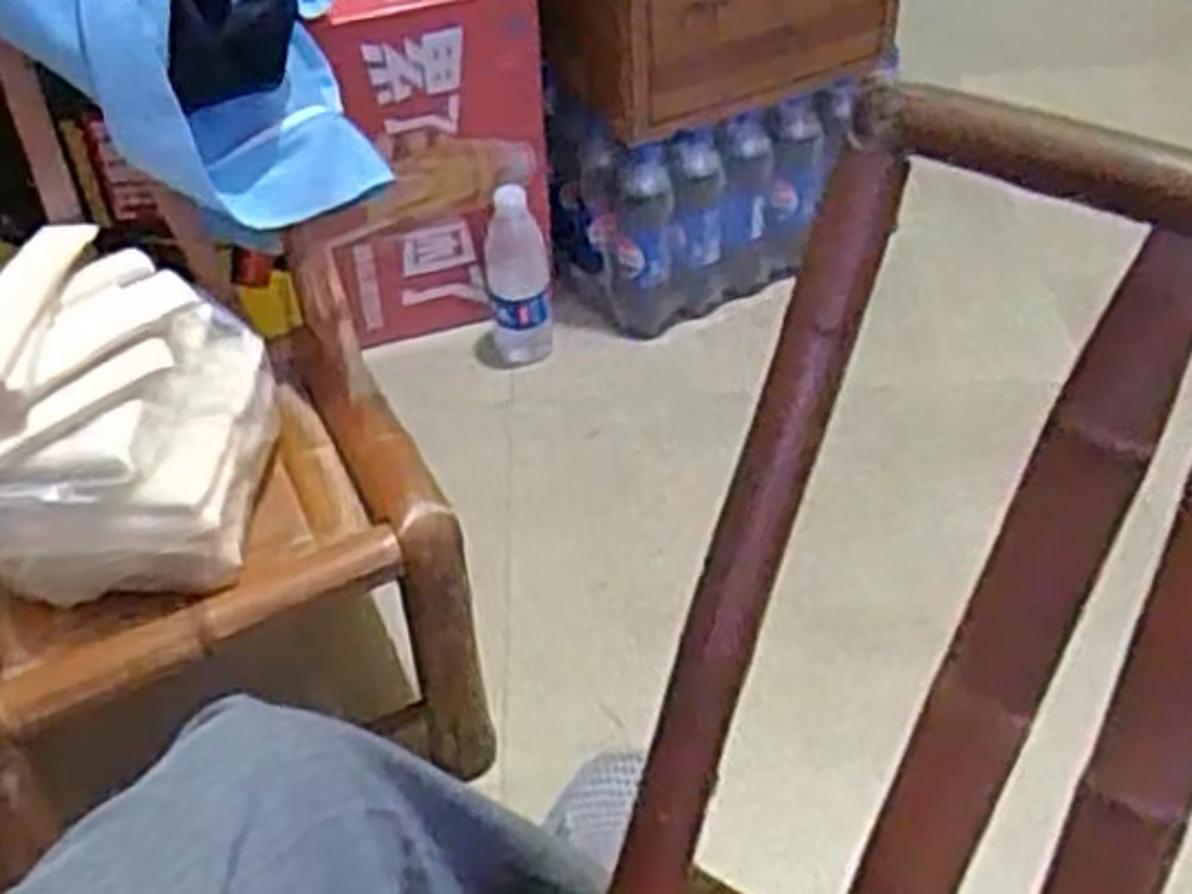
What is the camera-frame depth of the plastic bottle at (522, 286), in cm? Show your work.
Opposite edges: (513, 183), (520, 367)
True size across the view ≈ 19.0 cm
Size in the image = √((520 − 513)² + (367 − 183)²) = 184 px
Focal length ≈ 1370 px
Distance = focal length × true size / size in the image = 1370 × 19.0 / 184 = 141.5 cm
